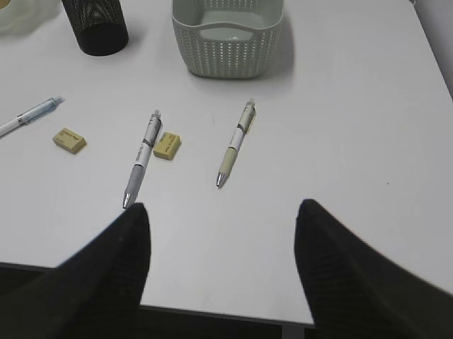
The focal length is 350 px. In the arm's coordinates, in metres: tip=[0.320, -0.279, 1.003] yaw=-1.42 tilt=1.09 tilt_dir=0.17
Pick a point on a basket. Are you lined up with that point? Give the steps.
Basket: pixel (227, 38)
Where the gripper would land if lowered vertically: below the picture
Offset right in the picture ~ 0.006 m
Offset up in the picture ~ 0.357 m
Picture right, in the arm's axes = (cos(yaw), sin(yaw)) = (cos(-1.42), sin(-1.42)) = (0.150, -0.989)
Picture up, in the arm's axes = (-sin(yaw), cos(yaw)) = (0.989, 0.150)
Move = offset right * picture right + offset up * picture up = 0.006 * (0.150, -0.989) + 0.357 * (0.989, 0.150) = (0.354, 0.048) m
Goal = tip + move = (0.320, -0.279) + (0.354, 0.048) = (0.674, -0.231) m
Length of the move = sqrt(0.354**2 + 0.048**2) = 0.357 m
Lined up (within 0.02 m)? 0.357 >= 0.02, so no
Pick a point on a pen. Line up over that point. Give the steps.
Pen: pixel (249, 113)
Where the gripper would land if lowered vertically: below the picture
Offset right in the picture ~ 0.031 m
Offset up in the picture ~ 0.265 m
Picture right, in the arm's axes = (cos(yaw), sin(yaw)) = (cos(-1.42), sin(-1.42)) = (0.150, -0.989)
Picture up, in the arm's axes = (-sin(yaw), cos(yaw)) = (0.989, 0.150)
Move = offset right * picture right + offset up * picture up = 0.031 * (0.150, -0.989) + 0.265 * (0.989, 0.150) = (0.267, 0.009) m
Goal = tip + move = (0.320, -0.279) + (0.267, 0.009) = (0.587, -0.270) m
Length of the move = sqrt(0.267**2 + 0.009**2) = 0.267 m
Already lined up (within 0.02 m)? 0.267 >= 0.02, so no
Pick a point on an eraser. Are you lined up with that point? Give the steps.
Eraser: pixel (66, 139)
Where the gripper would land if lowered vertically: below the picture
Offset right in the picture ~ -0.189 m
Offset up in the picture ~ 0.221 m
Picture right, in the arm's axes = (cos(yaw), sin(yaw)) = (cos(-1.42), sin(-1.42)) = (0.150, -0.989)
Picture up, in the arm's axes = (-sin(yaw), cos(yaw)) = (0.989, 0.150)
Move = offset right * picture right + offset up * picture up = -0.189 * (0.150, -0.989) + 0.221 * (0.989, 0.150) = (0.190, 0.220) m
Goal = tip + move = (0.320, -0.279) + (0.190, 0.220) = (0.510, -0.059) m
Length of the move = sqrt(0.190**2 + 0.220**2) = 0.291 m
Lined up (within 0.02 m)? 0.291 >= 0.02, so no
